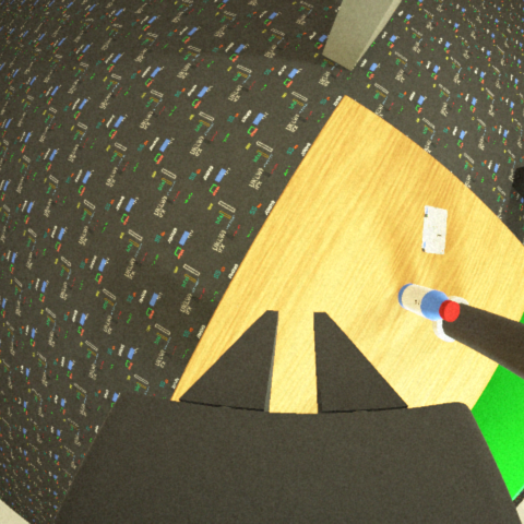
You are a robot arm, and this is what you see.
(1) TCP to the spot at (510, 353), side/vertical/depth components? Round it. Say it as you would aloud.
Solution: Right: twenty-nine centimetres, down: fifteen centimetres, forward: eleven centimetres.
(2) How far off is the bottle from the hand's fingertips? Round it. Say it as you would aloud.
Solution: Thirty-two centimetres.
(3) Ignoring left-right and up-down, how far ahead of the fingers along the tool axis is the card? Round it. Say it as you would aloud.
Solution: Thirty-six centimetres.
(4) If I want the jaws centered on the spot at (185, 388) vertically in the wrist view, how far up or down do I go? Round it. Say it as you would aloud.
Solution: Down: thirty centimetres.
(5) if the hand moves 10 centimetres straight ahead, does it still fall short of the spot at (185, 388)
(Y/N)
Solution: Y.
